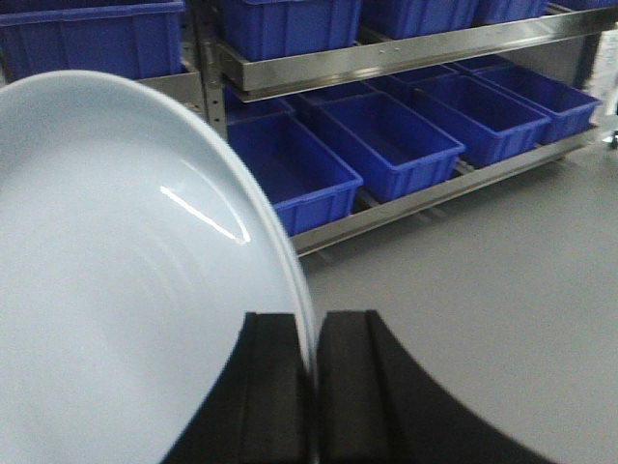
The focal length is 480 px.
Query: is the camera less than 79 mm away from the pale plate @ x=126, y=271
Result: no
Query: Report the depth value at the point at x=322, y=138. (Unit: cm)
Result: Estimated at 189.1 cm.
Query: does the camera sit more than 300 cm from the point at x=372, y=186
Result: no
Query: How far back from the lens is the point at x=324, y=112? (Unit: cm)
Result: Close to 183.6 cm.
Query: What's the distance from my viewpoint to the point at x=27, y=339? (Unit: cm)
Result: That's 19.8 cm.
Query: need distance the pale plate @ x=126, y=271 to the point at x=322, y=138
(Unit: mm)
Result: Just about 1744 mm.
